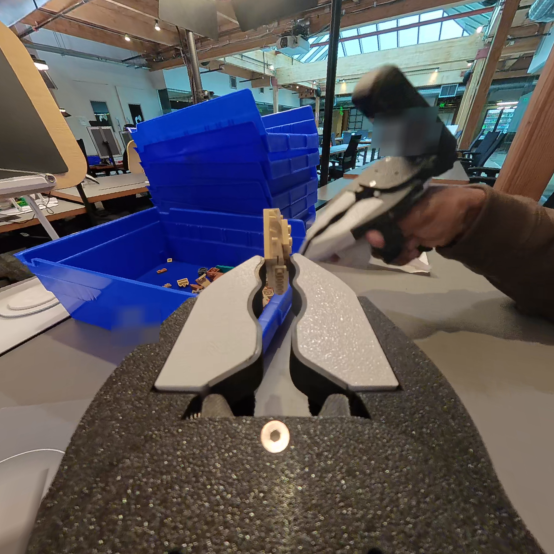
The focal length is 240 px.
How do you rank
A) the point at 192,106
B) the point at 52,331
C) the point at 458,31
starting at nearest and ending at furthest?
the point at 52,331 < the point at 192,106 < the point at 458,31

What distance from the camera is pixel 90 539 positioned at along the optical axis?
0.04 m

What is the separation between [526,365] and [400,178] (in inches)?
9.27

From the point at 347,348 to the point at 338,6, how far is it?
66.08 inches

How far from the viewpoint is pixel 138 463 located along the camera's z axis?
46mm

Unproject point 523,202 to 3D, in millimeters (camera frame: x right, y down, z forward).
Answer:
(253, -76, 241)

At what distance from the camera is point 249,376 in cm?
7.2

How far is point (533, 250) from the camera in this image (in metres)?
0.24

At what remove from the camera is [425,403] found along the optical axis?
0.194 feet

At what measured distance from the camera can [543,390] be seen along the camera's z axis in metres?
0.22

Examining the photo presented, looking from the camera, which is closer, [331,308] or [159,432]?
[159,432]

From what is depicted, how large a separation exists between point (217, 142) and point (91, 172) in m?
3.59

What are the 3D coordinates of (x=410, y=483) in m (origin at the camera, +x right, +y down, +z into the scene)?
(0.024, 0.038, 0.043)

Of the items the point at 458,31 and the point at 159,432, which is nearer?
the point at 159,432

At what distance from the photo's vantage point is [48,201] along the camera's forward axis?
143.7 cm

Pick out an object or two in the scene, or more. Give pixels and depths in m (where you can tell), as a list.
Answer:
- open blue bin (96, 286): 0.240 m
- tan brick assembly (276, 237): 0.121 m
- grey table (453, 375)

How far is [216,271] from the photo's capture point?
1.312 ft

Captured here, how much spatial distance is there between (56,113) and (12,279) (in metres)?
2.41
